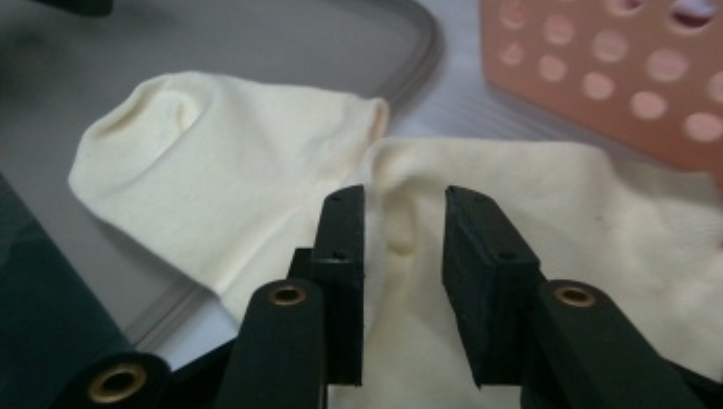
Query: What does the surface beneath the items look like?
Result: It is a pale, whitish surface.
Query: How far does the spot at pixel <569, 293> lie from the point of view of this shot?
Result: 3 inches.
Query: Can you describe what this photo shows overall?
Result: A black two-fingered gripper is open above some soft cream-coloured fabric. A grey tray-like item with a raised rim is at the upper left, and part of a pinkish-orange plastic item with round holes is at the upper right. A dark green item is partly visible at the left edge.
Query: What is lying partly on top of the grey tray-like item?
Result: Part of the cream fabric is lying on it.
Query: Give the 3D distance separating the spot at pixel <97, 157> and the spot at pixel <358, 230>.
Result: 5 inches.
Query: Camera distance of the point @ <241, 176>?
Result: 6 inches.
